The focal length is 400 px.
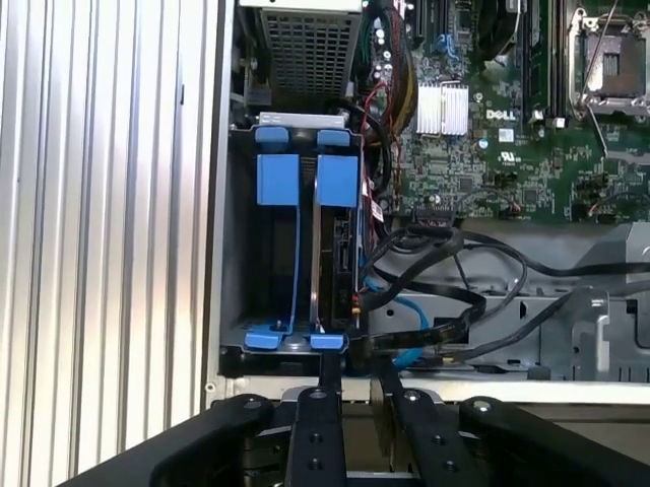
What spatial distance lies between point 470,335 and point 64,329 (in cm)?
33.1

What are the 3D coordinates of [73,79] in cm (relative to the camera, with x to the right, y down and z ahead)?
(-22.4, -15.2, 35.6)

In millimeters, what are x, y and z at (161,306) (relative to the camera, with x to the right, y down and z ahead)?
(-142, 51, 350)

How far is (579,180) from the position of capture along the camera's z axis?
355 millimetres

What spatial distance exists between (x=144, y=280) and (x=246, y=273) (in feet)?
0.429

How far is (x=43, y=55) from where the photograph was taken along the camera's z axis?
0.355 metres

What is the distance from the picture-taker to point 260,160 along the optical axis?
0.205m

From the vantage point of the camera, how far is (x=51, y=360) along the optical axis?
1.121 feet

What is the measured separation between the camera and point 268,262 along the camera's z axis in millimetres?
343

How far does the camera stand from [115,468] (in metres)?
0.076

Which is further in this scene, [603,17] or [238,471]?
[603,17]

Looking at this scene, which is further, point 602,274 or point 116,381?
point 116,381

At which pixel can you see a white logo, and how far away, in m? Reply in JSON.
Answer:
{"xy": [506, 114], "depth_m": 0.352}

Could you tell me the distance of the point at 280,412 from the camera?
105mm

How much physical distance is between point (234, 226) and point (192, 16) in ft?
0.858

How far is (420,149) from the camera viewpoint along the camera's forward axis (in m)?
0.347

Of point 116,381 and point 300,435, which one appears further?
point 116,381

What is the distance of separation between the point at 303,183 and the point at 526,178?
0.234 meters
